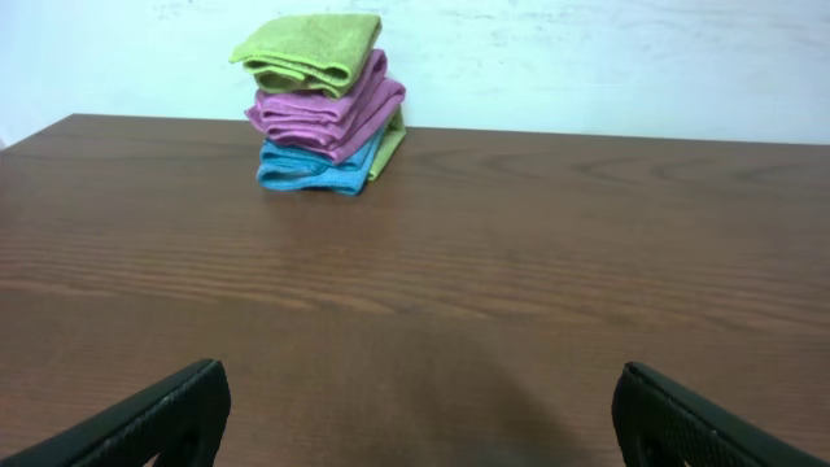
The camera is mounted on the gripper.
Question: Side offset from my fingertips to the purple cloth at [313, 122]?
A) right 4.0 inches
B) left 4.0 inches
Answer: B

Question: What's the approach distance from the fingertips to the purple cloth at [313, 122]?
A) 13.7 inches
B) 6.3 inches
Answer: A

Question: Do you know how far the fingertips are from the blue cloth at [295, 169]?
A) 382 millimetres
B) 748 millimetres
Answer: A

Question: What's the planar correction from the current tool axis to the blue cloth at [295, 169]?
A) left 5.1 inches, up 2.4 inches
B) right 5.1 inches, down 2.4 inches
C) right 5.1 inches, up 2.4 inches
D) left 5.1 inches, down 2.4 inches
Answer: D

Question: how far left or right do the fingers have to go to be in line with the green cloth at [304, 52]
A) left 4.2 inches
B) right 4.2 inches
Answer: A

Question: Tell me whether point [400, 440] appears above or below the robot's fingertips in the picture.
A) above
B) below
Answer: B

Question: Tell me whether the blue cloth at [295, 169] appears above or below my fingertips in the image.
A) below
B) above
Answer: B

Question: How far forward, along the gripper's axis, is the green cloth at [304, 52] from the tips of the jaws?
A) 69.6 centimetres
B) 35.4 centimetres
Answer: B

